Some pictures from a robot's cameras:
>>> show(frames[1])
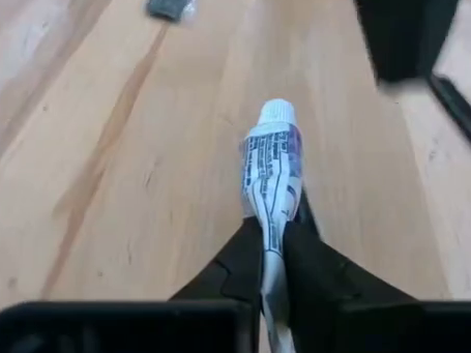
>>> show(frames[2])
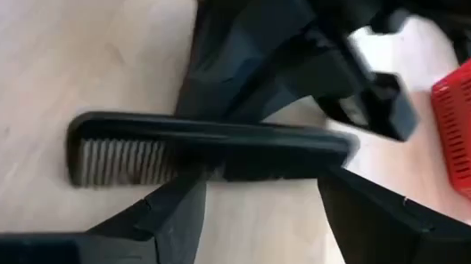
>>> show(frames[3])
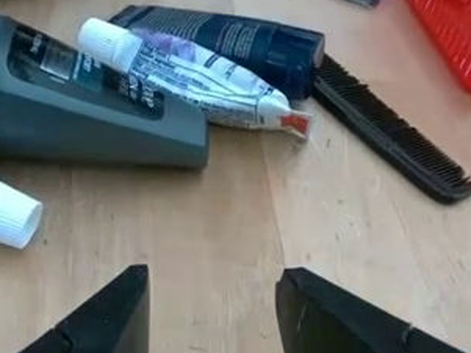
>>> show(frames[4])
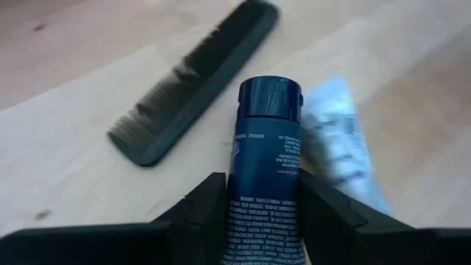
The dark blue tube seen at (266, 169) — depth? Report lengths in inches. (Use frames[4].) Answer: 3.5
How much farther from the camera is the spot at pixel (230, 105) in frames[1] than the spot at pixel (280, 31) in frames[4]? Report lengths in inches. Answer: 2.4
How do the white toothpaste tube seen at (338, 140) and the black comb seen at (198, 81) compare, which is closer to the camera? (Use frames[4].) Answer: white toothpaste tube
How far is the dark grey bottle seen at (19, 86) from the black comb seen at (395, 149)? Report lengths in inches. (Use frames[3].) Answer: 5.7
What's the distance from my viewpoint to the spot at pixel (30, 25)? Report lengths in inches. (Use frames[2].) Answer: 4.0
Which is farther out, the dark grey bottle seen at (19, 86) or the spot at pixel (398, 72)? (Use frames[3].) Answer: spot at pixel (398, 72)
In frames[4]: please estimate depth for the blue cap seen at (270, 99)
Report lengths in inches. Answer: 3.8
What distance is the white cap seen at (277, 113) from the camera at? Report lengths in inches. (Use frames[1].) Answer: 4.8
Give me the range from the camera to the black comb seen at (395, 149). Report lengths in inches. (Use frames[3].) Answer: 8.5
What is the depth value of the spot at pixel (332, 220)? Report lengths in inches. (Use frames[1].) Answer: 7.1
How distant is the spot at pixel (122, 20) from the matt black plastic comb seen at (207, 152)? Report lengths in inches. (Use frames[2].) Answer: 2.8
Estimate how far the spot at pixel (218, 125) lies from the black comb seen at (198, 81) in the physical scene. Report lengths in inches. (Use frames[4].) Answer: 1.0
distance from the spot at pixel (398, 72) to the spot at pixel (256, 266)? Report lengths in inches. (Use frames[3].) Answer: 6.1
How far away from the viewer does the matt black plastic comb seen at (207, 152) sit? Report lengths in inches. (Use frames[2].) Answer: 4.3
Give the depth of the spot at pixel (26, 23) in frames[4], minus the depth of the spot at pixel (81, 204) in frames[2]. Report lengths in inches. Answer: 1.4
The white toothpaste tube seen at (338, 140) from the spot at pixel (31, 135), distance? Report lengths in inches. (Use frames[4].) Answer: 5.5
